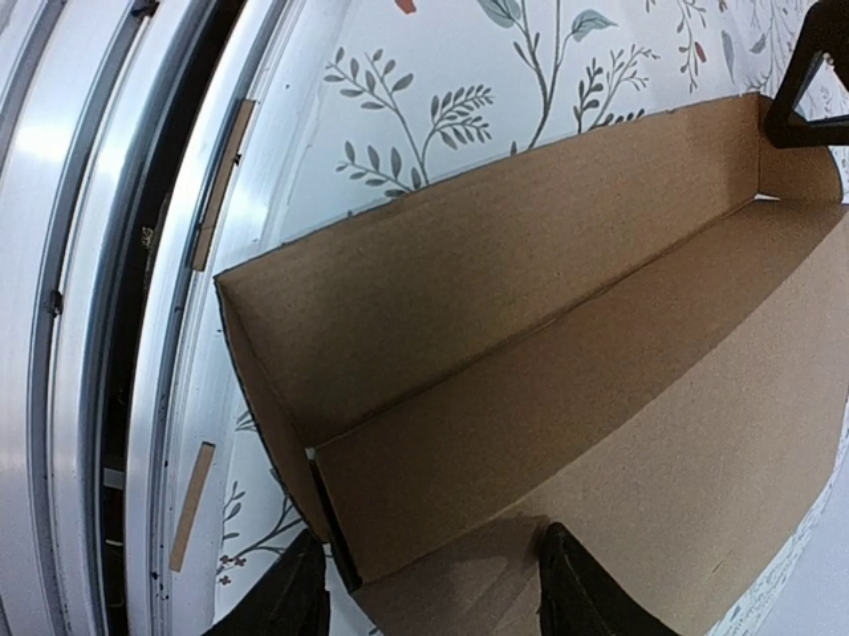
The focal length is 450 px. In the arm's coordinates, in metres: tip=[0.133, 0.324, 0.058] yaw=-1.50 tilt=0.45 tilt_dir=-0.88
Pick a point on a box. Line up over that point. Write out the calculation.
Box: at (588, 337)
Going straight down, the gripper lands at: (431, 549)
Offset right in the picture ≈ 0.065 m
Offset up in the picture ≈ 0.037 m
Picture right, in the arm's axes = (cos(yaw), sin(yaw)) = (cos(-1.50), sin(-1.50)) = (0.071, -0.997)
Picture up, in the arm's axes = (-sin(yaw), cos(yaw)) = (0.997, 0.071)
Move = offset right * picture right + offset up * picture up = 0.065 * (0.071, -0.997) + 0.037 * (0.997, 0.071) = (0.042, -0.062) m
New position = tip + move = (0.133, 0.324) + (0.042, -0.062) = (0.175, 0.262) m
Distance to move = sqrt(0.042^2 + (-0.062)^2) = 0.075 m
Lined up before the move (within 0.02 m)? 0.075 >= 0.02, so no
